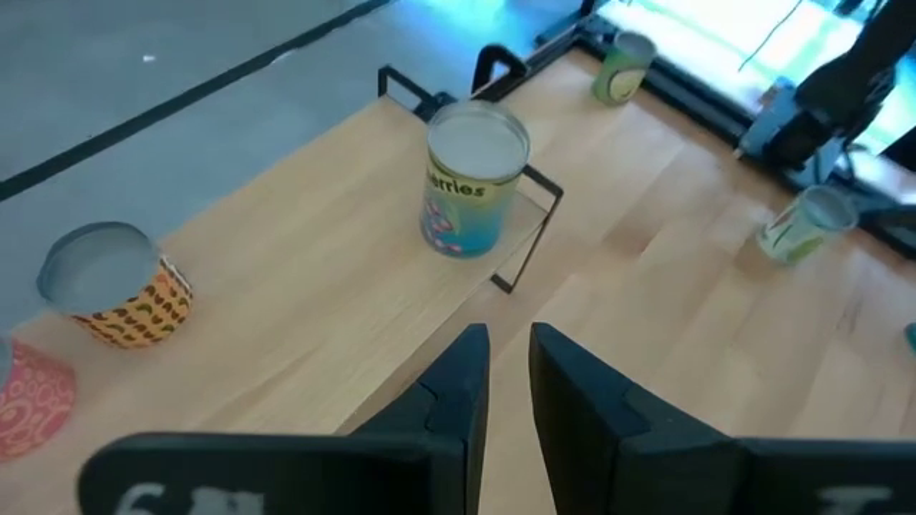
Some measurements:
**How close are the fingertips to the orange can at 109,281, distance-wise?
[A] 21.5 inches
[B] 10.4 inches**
B

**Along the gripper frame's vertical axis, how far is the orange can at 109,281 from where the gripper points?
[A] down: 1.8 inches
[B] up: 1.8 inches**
A

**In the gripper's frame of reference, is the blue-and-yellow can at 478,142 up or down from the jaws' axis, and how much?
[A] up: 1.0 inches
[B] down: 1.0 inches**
A

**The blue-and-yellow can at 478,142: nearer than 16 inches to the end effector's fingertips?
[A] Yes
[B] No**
A

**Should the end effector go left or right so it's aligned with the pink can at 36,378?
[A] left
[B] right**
A

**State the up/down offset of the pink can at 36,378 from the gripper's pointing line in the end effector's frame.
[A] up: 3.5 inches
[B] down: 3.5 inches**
B

